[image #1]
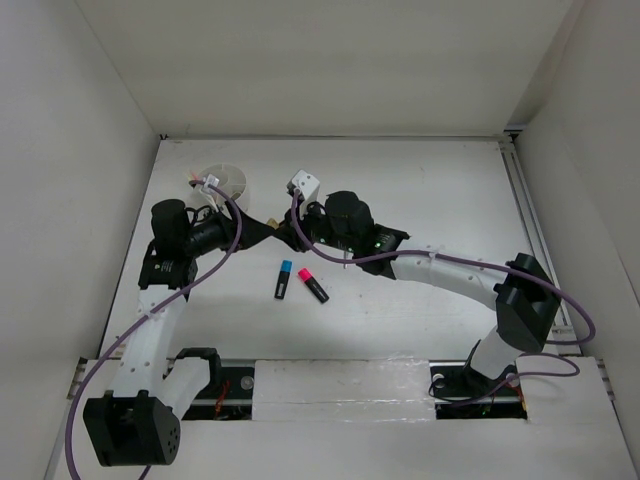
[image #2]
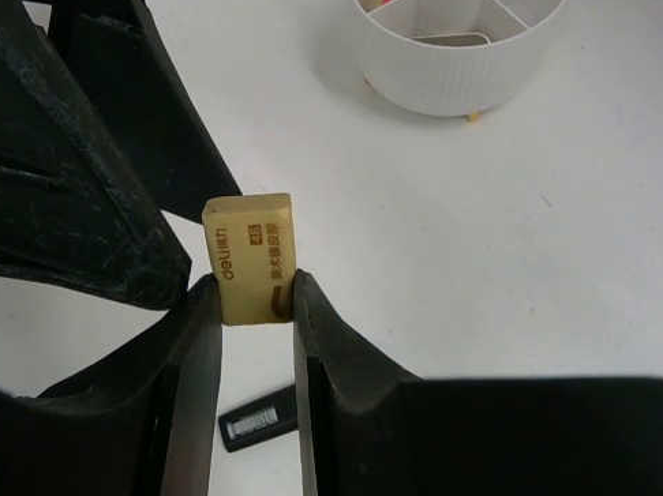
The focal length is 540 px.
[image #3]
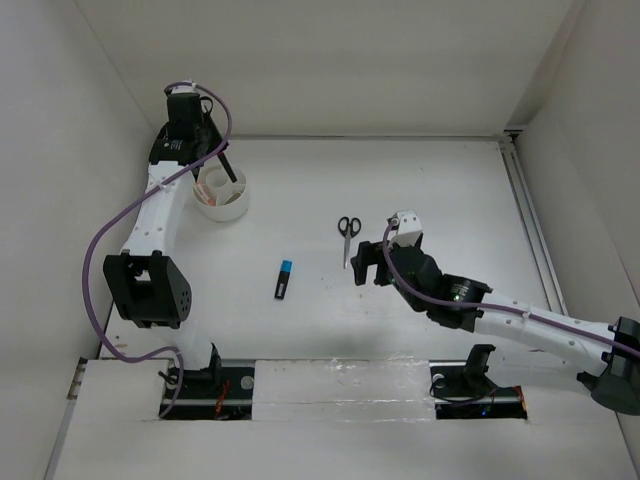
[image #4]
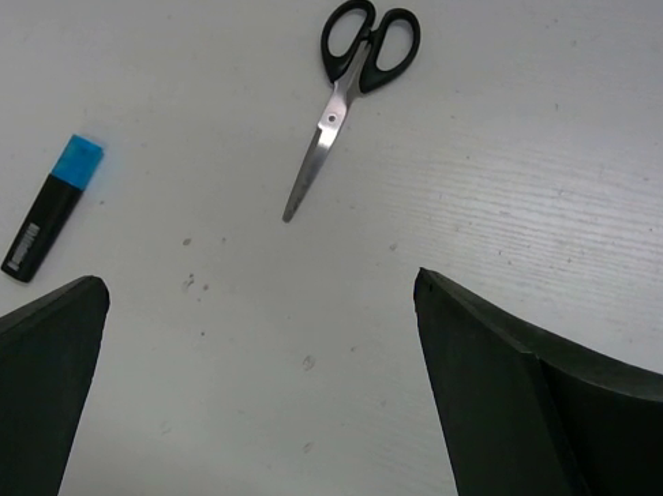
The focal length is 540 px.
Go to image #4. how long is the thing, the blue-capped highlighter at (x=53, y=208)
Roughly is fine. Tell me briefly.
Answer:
End to end, the blue-capped highlighter at (x=53, y=208) spans about 105 mm.
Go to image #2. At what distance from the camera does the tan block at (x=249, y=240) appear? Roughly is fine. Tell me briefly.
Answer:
From the lens, the tan block at (x=249, y=240) is about 134 mm away.
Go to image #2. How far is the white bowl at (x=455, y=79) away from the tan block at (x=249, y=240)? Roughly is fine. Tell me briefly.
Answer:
Between the white bowl at (x=455, y=79) and the tan block at (x=249, y=240), the distance is 276 mm.
